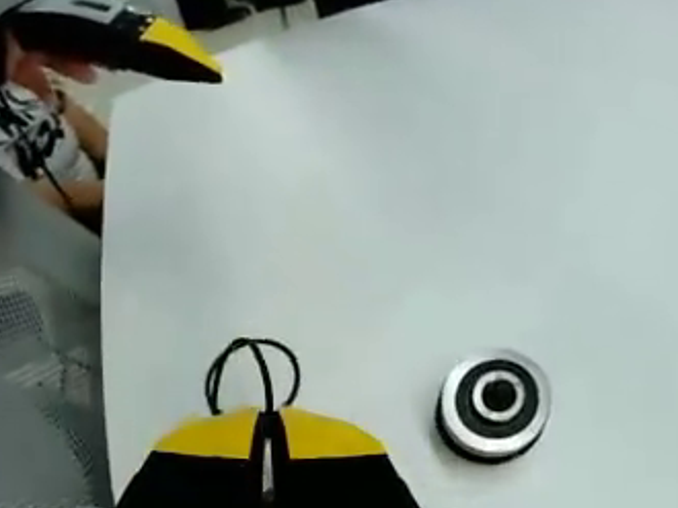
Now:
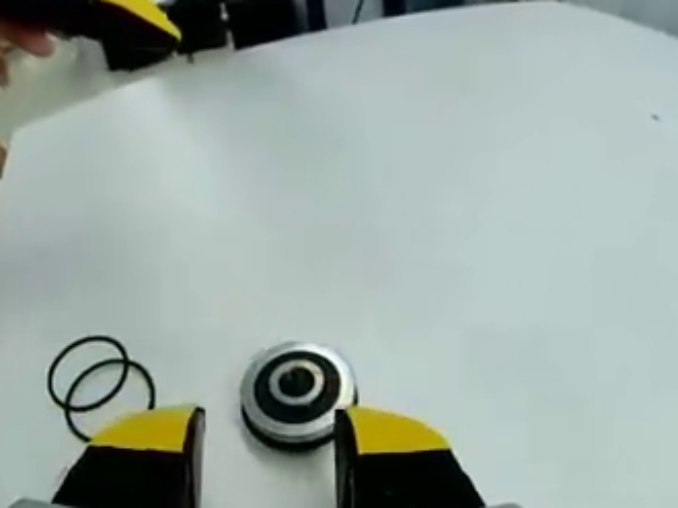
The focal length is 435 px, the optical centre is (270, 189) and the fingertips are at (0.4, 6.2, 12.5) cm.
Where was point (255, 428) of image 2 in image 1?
[452, 440]
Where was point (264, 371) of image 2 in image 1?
[463, 383]
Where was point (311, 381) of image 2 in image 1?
[513, 394]
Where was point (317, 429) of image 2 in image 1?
[518, 443]
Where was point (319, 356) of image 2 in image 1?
[516, 366]
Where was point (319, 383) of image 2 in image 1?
[520, 396]
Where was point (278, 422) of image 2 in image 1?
[478, 436]
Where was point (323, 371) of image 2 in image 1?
[523, 382]
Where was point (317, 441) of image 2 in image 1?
[512, 454]
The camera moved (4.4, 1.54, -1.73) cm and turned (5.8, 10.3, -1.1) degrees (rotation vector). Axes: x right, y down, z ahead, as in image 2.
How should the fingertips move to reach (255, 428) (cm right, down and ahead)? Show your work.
Match in image 1: (452, 440)
Lens distortion: too large to triangulate
Depth by eye ≈ 13.7 cm
Right of the camera ≈ -0.5 cm
Down from the camera ≈ 8.4 cm
Offset = (right, down, depth) - fingertips = (-0.5, 8.4, 13.7) - (0.4, 6.2, 12.5) = (-0.9, 2.2, 1.2) cm
Would closing now pinch that exact spot? no
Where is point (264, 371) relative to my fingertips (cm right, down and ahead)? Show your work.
Match in image 1: (463, 383)
Lens distortion: too large to triangulate
Depth by eye ≈ 14.9 cm
Right of the camera ≈ -0.2 cm
Down from the camera ≈ 6.6 cm
Offset = (right, down, depth) - fingertips = (-0.2, 6.6, 14.9) - (0.4, 6.2, 12.5) = (-0.6, 0.4, 2.4) cm
Would closing now pinch that exact spot? no
